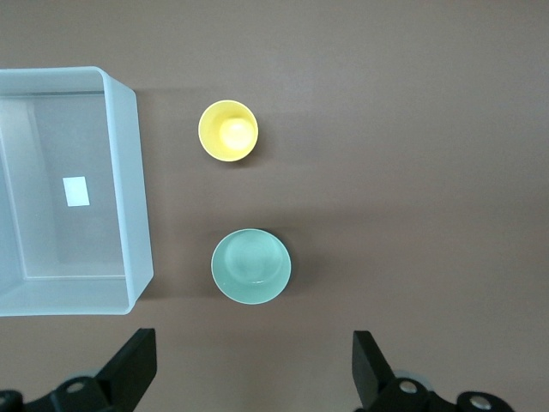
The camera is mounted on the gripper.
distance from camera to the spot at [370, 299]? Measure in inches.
Maybe 21.8 in.
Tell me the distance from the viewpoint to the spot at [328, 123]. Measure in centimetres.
Estimated at 50.0 cm.
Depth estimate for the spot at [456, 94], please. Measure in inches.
19.2 in or so.
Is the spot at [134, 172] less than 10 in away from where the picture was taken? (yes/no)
no
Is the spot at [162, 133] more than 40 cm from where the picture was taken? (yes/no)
yes
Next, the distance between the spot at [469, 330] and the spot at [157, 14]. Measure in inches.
I get 27.7 in.
